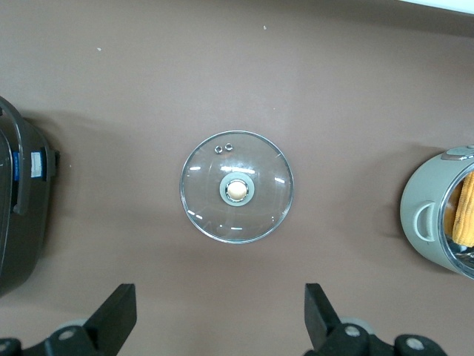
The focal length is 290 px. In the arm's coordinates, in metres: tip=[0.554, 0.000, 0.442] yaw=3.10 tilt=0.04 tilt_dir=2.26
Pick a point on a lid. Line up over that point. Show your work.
Lid: pixel (235, 177)
Spot straight below the gripper: (228, 186)
Offset right in the picture ≈ 0.015 m
Offset up in the picture ≈ 0.018 m
Picture right, in the arm's axes = (cos(yaw), sin(yaw)) = (cos(3.10), sin(3.10)) = (-0.999, 0.042)
Picture up, in the arm's axes = (-sin(yaw), cos(yaw)) = (-0.042, -0.999)
Move = offset right · picture right + offset up · picture up = 0.015 · (-0.999, 0.042) + 0.018 · (-0.042, -0.999) = (-0.016, -0.017) m
New position = tip + move = (0.554, 0.000) + (-0.016, -0.017) = (0.538, -0.017) m
Length of the move = √((-0.016)² + (-0.017)²) = 0.023 m
Lined up to begin with (within 0.02 m)? 0.023 ≥ 0.02, so no
